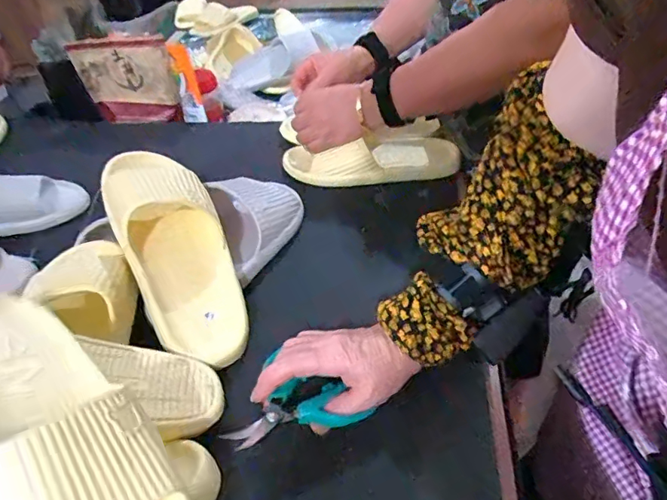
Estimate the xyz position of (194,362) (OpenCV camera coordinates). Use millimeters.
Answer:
(-123, 100, 446)

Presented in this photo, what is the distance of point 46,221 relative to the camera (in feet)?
2.218

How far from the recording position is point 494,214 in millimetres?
381

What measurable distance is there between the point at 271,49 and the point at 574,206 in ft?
3.394

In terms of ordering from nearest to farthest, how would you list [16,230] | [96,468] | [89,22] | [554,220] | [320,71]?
[96,468] → [554,220] → [16,230] → [320,71] → [89,22]

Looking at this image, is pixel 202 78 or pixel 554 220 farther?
pixel 202 78

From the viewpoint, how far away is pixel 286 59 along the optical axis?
4.068ft

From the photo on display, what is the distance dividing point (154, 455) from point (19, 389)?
10.7cm

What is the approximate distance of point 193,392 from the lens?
416 millimetres

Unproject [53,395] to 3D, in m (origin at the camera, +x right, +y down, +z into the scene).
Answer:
(-0.190, 0.099, 0.341)

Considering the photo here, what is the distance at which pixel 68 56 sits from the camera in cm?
90.8

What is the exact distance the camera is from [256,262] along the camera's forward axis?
569mm

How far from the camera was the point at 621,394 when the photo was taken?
0.418 m

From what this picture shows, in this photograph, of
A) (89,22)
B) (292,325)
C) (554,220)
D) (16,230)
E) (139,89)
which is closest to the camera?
(554,220)

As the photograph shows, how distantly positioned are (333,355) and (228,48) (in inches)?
48.13

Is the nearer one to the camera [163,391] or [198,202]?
[163,391]

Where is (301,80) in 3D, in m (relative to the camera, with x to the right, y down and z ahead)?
(-0.048, -0.259, 0.766)

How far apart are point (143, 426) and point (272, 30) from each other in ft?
5.212

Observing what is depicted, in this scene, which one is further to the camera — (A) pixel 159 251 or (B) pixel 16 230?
(B) pixel 16 230

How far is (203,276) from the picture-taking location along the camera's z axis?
0.522 metres

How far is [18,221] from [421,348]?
0.569m

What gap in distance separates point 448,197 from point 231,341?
36.7 centimetres

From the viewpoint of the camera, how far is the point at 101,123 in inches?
37.15
